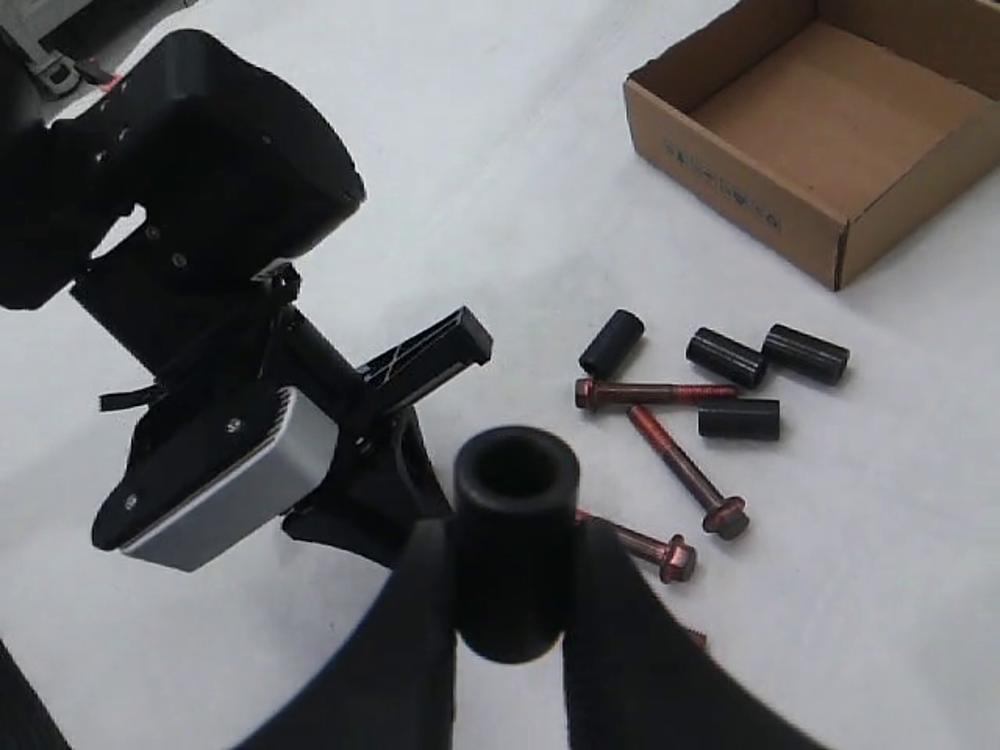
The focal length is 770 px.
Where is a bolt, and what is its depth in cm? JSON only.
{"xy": [596, 394], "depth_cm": 37.2}
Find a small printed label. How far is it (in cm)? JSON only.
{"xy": [678, 155], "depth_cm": 41.4}
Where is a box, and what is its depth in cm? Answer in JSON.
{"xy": [828, 124], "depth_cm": 43.2}
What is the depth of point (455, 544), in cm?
10.7
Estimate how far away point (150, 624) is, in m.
0.39
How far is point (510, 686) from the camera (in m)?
0.32
